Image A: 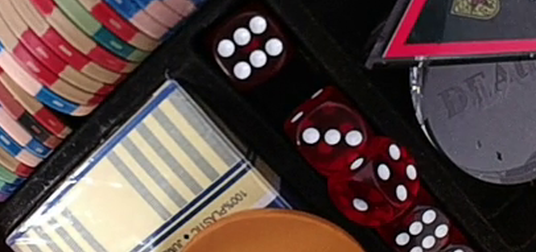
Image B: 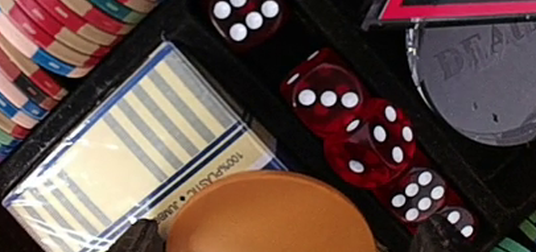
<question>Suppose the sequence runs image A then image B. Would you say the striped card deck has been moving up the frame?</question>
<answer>yes</answer>
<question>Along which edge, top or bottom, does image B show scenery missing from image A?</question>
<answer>bottom</answer>
